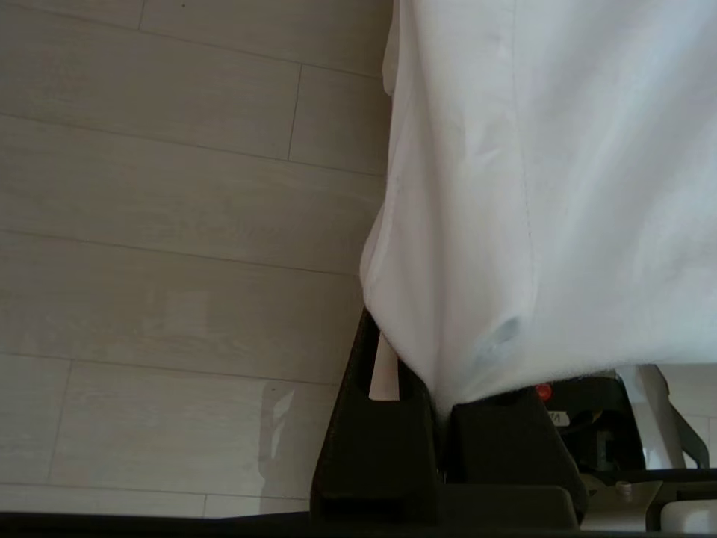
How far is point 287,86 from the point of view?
36.25 inches

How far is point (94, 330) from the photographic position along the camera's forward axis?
2.775ft

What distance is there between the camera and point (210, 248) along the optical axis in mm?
877

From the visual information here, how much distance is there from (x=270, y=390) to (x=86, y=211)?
0.444 metres

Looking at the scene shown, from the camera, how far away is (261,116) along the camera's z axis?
0.908 m

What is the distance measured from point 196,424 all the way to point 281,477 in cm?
17.5

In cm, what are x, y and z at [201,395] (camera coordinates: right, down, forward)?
(-27.1, 22.0, 85.2)

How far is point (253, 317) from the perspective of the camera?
2.868ft

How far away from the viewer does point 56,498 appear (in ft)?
2.671

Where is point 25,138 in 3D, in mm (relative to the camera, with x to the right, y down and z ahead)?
(-561, -220, 840)

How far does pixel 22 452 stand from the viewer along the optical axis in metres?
0.817

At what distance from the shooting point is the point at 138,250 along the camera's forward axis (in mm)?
864

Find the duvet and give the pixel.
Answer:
(608, 186)

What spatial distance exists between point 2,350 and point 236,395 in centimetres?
38.9

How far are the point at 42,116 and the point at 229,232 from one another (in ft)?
1.195
